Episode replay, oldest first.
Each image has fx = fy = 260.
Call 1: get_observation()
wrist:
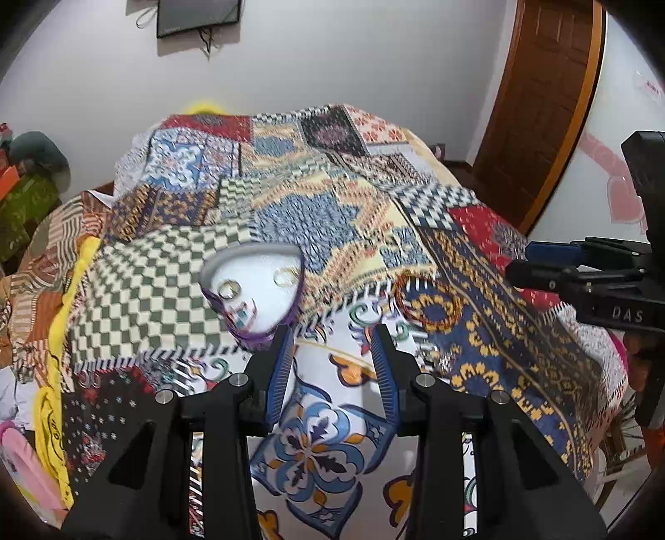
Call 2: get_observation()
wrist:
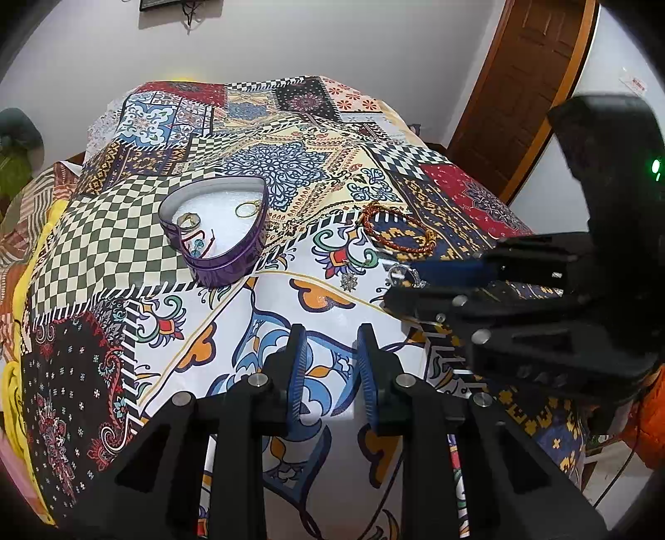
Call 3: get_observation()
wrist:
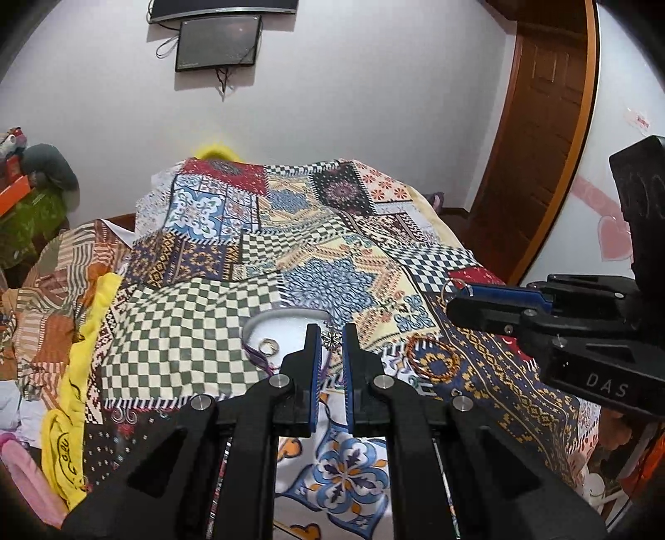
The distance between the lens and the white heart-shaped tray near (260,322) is 0.28m.
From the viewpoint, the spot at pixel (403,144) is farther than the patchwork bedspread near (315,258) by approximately 1.14m.
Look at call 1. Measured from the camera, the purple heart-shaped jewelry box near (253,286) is 0.22m away.
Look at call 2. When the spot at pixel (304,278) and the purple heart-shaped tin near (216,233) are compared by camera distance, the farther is the purple heart-shaped tin near (216,233).
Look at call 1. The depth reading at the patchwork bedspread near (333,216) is 0.30m.
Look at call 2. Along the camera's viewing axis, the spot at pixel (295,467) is 0.08m out.
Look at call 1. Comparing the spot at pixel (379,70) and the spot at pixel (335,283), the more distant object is the spot at pixel (379,70).
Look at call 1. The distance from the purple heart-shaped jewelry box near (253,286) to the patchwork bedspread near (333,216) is 0.13m.
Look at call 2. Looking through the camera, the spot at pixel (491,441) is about 0.05m away.
